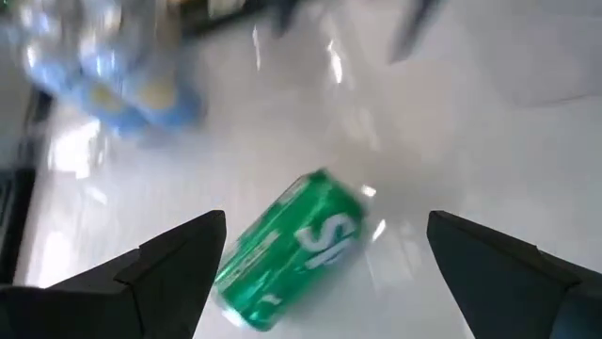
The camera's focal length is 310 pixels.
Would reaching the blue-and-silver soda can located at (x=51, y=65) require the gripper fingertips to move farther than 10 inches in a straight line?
yep
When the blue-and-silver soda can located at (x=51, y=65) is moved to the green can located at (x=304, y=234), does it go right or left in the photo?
right
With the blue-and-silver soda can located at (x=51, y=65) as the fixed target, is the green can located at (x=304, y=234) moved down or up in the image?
up
